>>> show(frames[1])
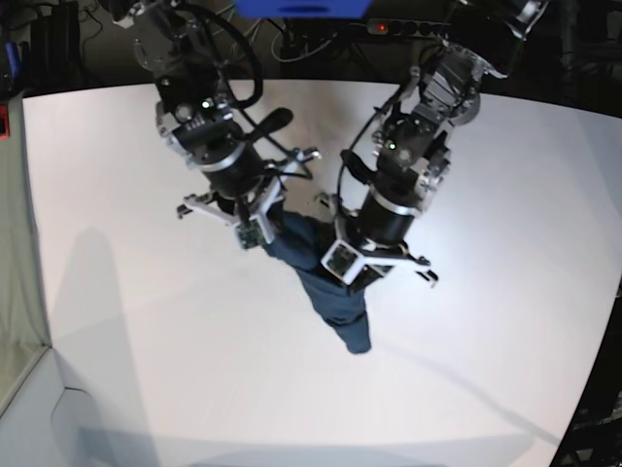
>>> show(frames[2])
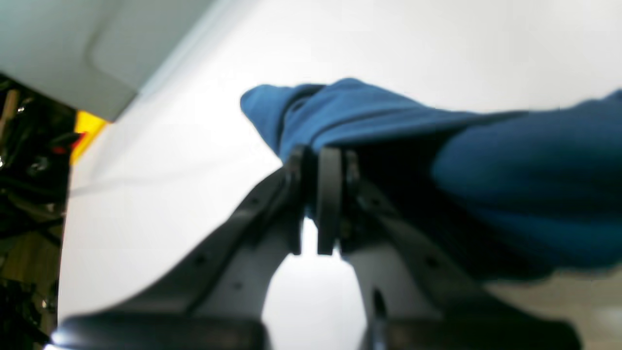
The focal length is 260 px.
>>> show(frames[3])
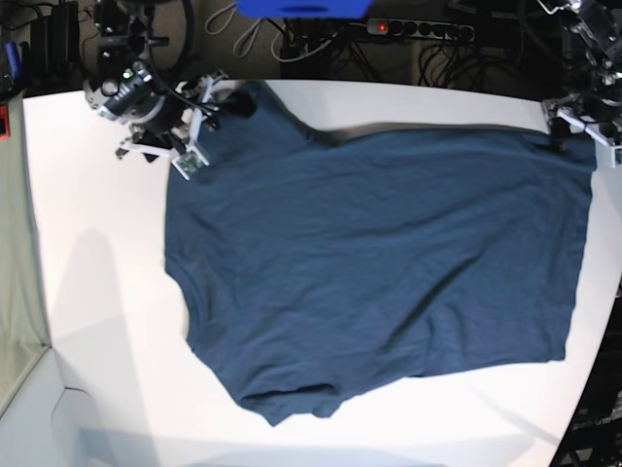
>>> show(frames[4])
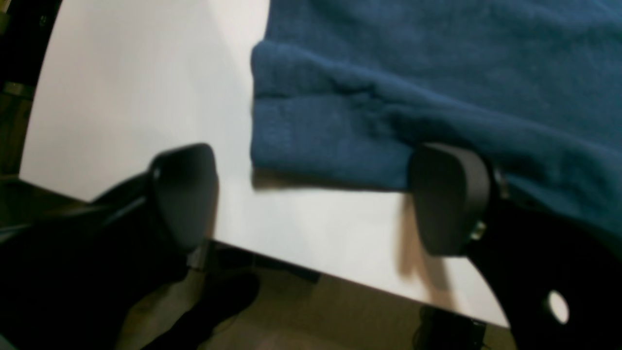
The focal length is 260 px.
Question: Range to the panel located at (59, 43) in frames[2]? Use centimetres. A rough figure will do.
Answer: 47 cm

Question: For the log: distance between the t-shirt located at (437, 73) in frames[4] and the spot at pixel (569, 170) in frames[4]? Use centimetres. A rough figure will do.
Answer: 6 cm

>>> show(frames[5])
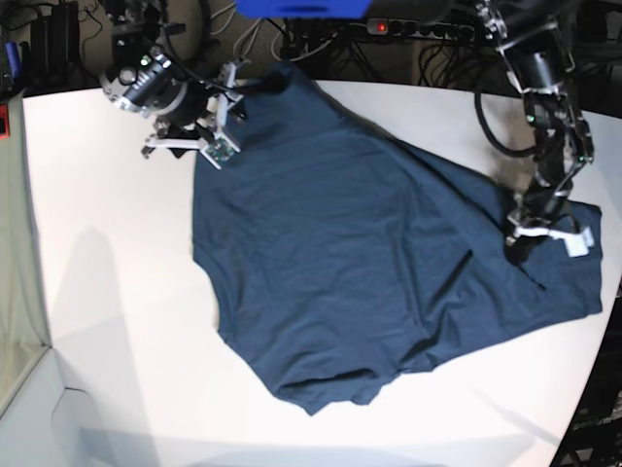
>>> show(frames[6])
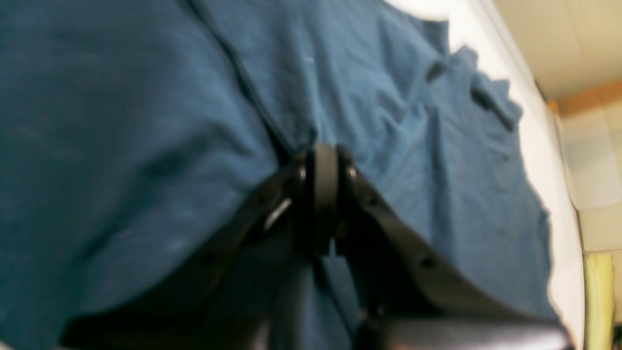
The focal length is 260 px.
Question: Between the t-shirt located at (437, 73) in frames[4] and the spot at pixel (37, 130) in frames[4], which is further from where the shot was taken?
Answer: the spot at pixel (37, 130) in frames[4]

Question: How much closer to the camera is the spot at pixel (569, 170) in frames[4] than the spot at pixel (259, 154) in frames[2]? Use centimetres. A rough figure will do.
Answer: 21 cm

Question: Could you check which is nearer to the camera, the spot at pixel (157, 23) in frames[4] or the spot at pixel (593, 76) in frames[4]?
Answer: the spot at pixel (593, 76) in frames[4]

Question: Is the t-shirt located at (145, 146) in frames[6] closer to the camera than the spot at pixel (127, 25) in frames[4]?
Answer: yep

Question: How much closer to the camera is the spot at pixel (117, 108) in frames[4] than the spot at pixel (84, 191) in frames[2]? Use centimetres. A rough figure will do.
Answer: 46 cm

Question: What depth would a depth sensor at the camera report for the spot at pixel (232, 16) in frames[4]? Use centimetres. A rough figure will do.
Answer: 12 cm

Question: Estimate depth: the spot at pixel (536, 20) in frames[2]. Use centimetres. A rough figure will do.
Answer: 19 cm

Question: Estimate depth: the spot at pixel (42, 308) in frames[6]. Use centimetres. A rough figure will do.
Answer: 8 cm

